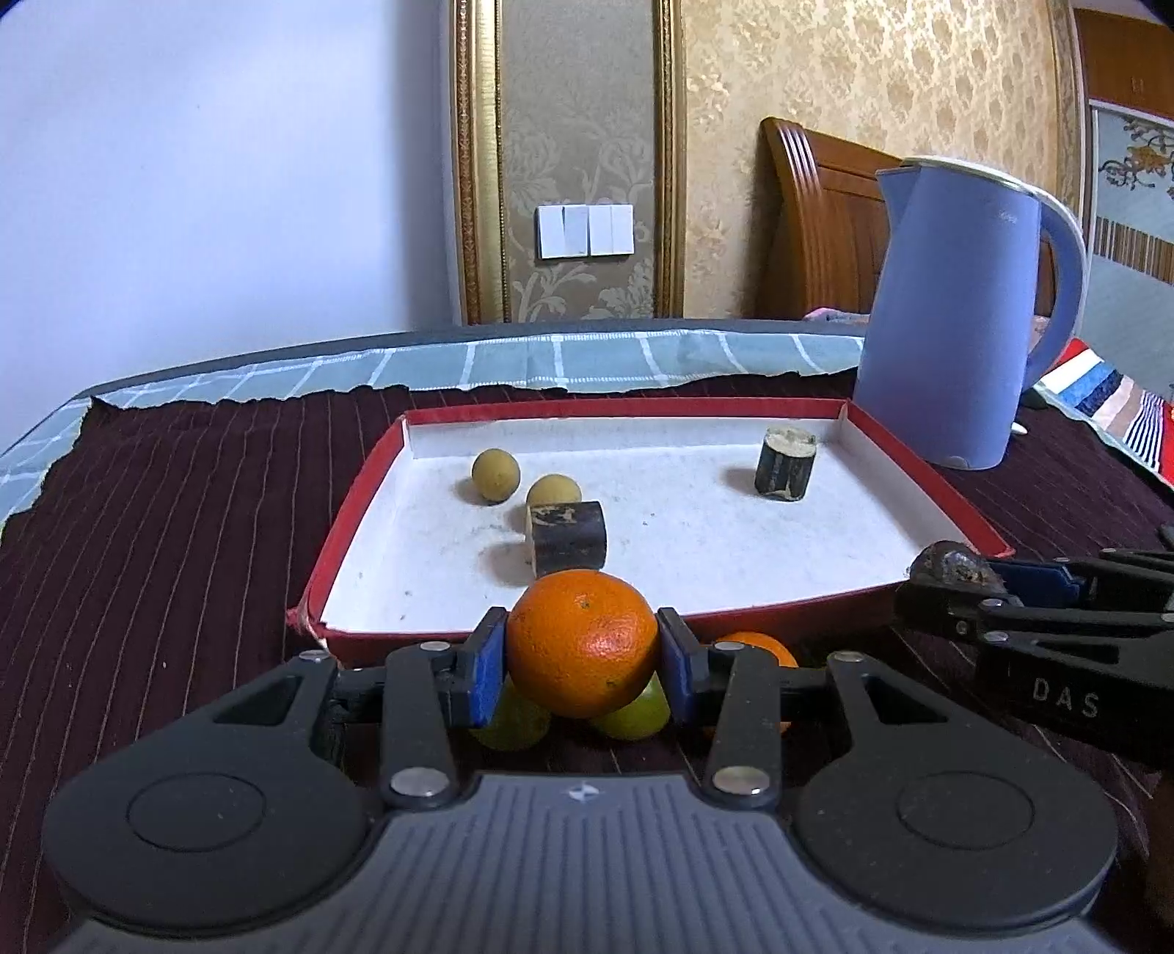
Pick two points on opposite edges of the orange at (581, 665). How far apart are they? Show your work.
Real span ≈ 3.9 cm
Edges: (581, 569), (581, 718)
Span in the image = 718 − 569 = 149 px
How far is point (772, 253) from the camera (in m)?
1.04
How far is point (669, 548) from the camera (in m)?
0.28
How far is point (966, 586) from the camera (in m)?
0.16
